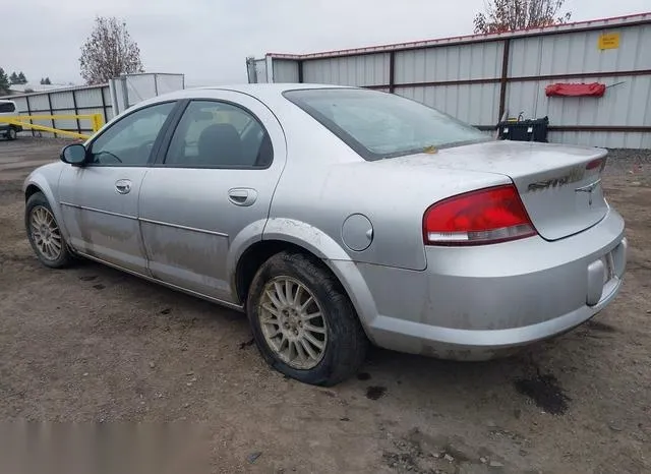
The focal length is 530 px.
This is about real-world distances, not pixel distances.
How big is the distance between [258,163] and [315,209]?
548mm

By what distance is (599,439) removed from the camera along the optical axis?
2.29 metres

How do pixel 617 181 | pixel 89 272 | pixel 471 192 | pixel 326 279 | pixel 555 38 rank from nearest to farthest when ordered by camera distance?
1. pixel 471 192
2. pixel 326 279
3. pixel 89 272
4. pixel 617 181
5. pixel 555 38

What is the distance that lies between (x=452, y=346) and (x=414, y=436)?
1.54 feet

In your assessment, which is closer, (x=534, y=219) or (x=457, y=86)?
(x=534, y=219)

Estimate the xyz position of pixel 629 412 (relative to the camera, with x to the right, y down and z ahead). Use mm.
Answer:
(1421, 821, 2482)

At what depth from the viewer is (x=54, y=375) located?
296 cm

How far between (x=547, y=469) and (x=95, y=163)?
3528mm

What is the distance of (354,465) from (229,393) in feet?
2.75

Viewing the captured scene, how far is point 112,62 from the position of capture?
36.7 metres

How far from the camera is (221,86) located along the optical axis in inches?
134

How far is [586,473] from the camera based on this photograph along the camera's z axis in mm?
2096

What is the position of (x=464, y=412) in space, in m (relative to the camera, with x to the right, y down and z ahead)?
(0.66, 0.84, 2.53)

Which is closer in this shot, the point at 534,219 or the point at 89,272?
the point at 534,219

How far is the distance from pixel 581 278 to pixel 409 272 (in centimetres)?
74

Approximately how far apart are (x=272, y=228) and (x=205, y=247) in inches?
23.2

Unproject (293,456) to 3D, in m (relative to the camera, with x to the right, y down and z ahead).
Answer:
(-0.14, 0.93, 2.26)

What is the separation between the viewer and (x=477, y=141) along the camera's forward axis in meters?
3.17

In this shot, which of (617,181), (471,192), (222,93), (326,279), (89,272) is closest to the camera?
(471,192)

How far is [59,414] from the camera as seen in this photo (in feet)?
8.50

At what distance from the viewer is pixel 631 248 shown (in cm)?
490

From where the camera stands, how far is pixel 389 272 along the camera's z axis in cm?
229
